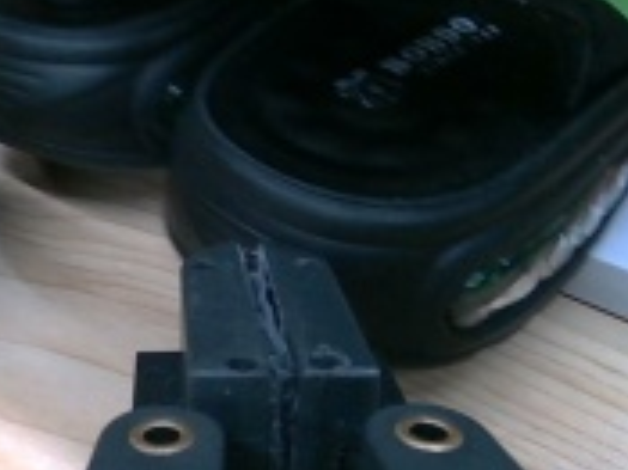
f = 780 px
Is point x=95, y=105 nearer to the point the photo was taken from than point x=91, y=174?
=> Yes.
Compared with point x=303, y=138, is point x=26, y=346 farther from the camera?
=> Yes.
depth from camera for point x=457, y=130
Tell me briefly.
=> 132 mm.
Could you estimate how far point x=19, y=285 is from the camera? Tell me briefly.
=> 167 mm or so.
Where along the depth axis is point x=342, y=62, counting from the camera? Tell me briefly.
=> About 144 mm from the camera.
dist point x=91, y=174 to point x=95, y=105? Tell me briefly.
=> Just about 42 mm.
